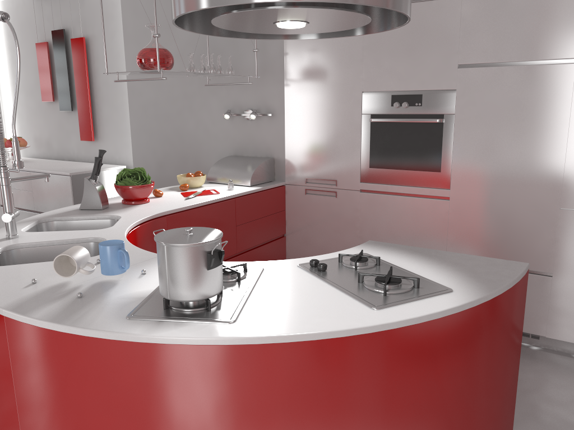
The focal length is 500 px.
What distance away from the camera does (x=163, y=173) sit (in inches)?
171

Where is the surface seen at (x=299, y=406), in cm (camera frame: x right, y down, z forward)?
(3, 49, 127)

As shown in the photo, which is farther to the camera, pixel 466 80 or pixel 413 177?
pixel 413 177

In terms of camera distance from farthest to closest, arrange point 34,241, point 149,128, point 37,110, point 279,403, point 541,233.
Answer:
point 37,110 > point 149,128 > point 541,233 > point 34,241 > point 279,403

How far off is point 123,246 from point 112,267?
77mm

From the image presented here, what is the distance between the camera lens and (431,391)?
140cm

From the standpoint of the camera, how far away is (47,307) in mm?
1408

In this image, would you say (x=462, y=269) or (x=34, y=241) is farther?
(x=34, y=241)

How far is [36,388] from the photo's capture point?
1.39 metres

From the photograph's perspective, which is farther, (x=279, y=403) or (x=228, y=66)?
(x=228, y=66)

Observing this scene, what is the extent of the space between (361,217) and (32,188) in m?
3.16

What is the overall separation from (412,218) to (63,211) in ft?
6.87

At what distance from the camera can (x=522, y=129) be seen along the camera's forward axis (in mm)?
2772

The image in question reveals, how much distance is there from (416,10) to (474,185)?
110 centimetres

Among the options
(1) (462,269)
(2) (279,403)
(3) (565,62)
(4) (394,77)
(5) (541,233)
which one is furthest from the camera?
(4) (394,77)

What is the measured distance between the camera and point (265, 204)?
350 cm

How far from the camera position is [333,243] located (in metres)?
3.56

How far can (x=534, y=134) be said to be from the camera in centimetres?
274

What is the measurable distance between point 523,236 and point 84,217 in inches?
96.1

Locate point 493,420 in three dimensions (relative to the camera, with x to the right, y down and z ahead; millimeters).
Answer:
(684, 680, 1645)

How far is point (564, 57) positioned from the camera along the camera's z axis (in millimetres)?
2601

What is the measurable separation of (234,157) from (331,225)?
0.93 metres

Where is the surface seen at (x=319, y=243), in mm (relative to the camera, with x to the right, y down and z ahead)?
(239, 211, 3627)
